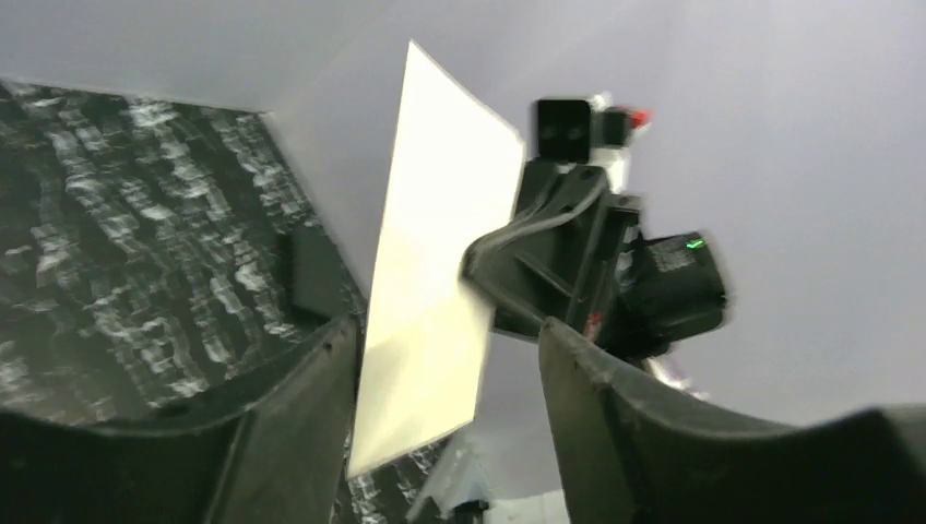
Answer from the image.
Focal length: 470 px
[INFO] fingertip-to-letter at pixel (437, 251) distance: 1.2 inches
